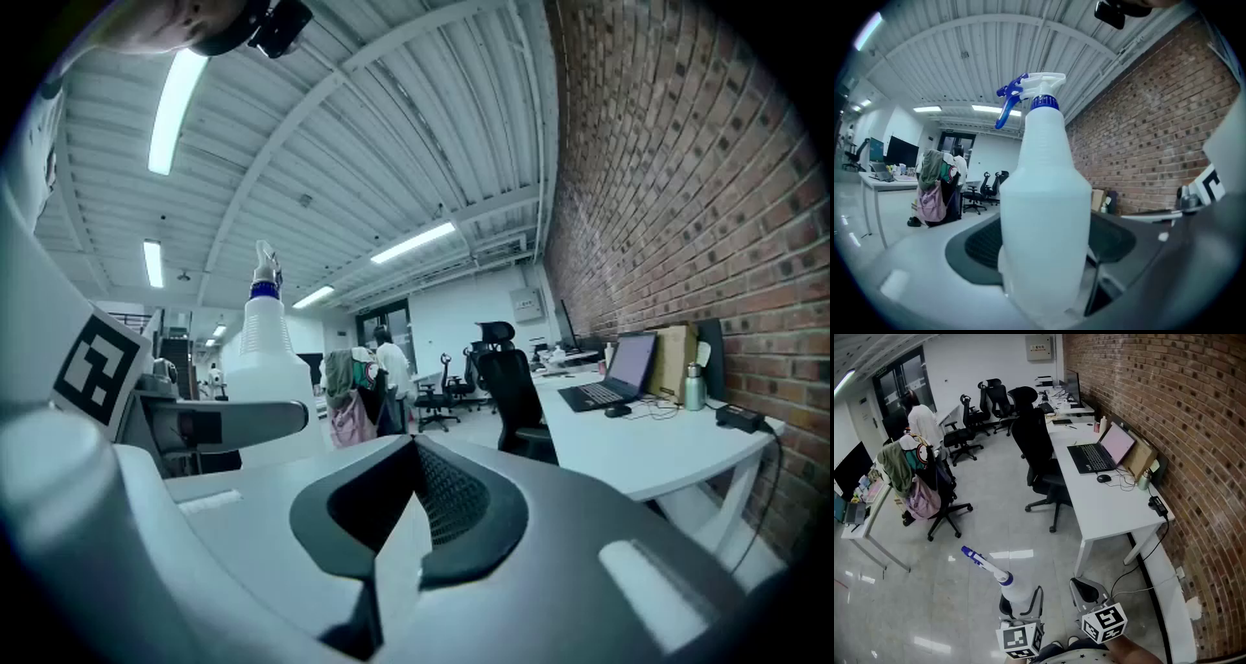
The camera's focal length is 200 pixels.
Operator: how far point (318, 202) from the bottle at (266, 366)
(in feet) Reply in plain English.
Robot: I get 7.3 ft.
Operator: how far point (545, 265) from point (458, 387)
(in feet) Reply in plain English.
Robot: I get 7.9 ft.
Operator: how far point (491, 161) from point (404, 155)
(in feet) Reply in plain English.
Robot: I get 2.8 ft.
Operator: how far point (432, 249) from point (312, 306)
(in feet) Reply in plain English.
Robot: I get 8.9 ft.
